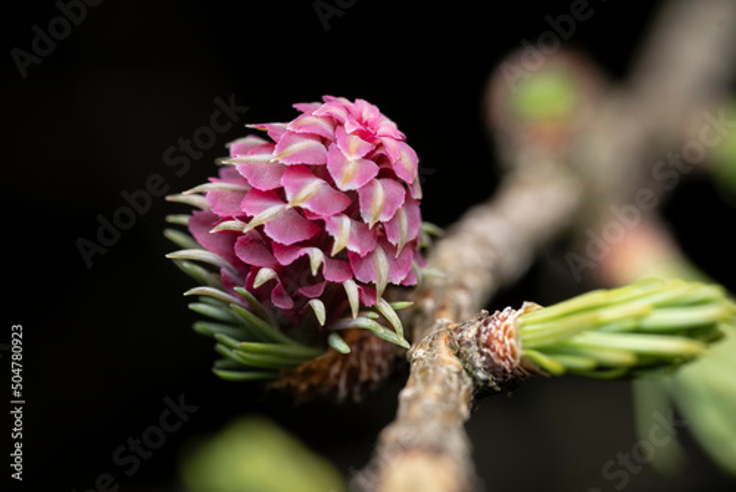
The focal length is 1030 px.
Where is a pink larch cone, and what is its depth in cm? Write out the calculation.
Position in the image: (314, 220)
Edge pixels: (220, 341), (393, 123)
Size in the image = √((393 − 220)² + (341 − 123)²) = 278 px
Real size ≈ 1.5 cm
Depth = focal length × real size ÷ size in the image = 1030 × 1.5 ÷ 278 = 5.6 cm
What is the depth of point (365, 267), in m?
0.055
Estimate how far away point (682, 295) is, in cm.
5.1
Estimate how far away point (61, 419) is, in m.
0.083
